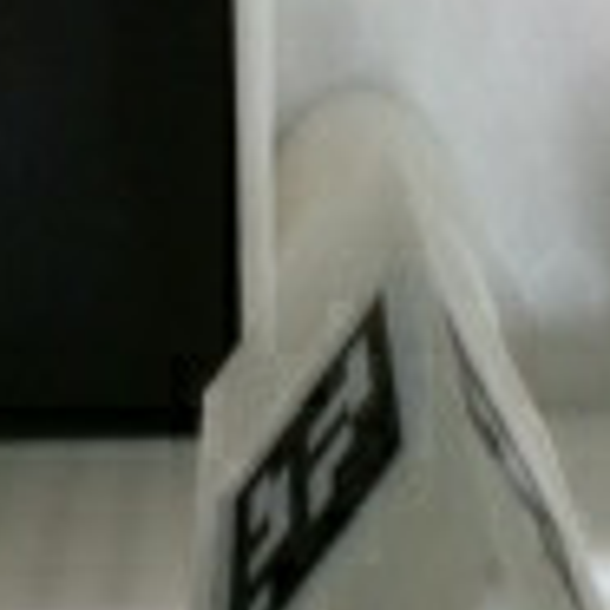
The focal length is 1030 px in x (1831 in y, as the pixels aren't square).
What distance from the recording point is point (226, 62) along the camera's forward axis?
0.487 feet

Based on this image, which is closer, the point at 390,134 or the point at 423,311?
the point at 423,311

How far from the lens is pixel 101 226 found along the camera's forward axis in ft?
0.501

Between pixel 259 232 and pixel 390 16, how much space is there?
0.033 meters

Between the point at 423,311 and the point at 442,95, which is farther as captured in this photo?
the point at 442,95

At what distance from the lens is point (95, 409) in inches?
6.24

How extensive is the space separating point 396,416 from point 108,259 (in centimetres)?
7.6

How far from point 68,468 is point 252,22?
0.181 feet

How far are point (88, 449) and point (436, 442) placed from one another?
8.8cm

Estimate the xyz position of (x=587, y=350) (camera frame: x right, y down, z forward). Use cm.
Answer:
(4.3, 0.4, 15.9)

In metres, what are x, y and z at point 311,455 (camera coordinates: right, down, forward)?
(0.001, 0.008, 0.097)

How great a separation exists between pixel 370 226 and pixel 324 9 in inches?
1.45

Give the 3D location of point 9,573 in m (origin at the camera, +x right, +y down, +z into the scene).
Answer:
(-0.040, 0.021, 0.141)

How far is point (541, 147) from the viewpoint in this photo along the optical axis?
152 mm

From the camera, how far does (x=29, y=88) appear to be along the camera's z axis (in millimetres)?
148

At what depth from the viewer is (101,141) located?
0.150 metres

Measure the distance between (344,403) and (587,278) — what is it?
0.071 m

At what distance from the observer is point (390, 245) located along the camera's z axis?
10.8 cm

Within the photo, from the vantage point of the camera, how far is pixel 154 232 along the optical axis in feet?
0.502

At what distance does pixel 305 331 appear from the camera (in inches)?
4.49
